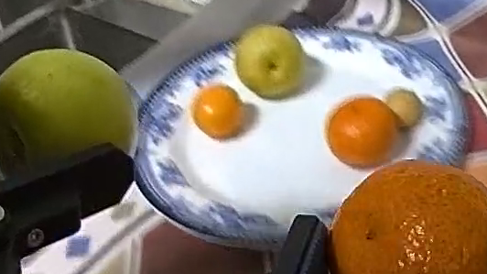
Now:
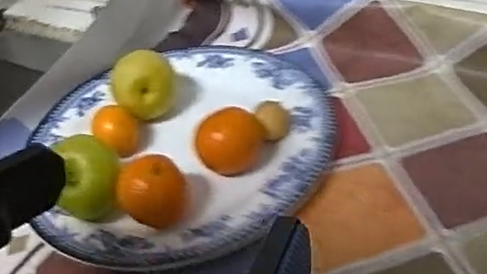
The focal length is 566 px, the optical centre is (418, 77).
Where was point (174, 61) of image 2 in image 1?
[301, 40]
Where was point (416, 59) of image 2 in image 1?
out of view
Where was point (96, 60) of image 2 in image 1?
[214, 33]
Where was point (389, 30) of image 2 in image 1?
out of view
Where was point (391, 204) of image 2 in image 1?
out of view
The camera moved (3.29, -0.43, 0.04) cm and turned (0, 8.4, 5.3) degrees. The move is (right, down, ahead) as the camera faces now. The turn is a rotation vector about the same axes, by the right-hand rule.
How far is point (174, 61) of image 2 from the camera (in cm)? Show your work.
Same point in image 1: (301, 40)
Lens distortion: too large to triangulate
Depth ≈ 41.3 cm
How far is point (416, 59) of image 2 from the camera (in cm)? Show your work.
Same point in image 1: out of view, so can't triangulate
Depth ≈ 42.7 cm
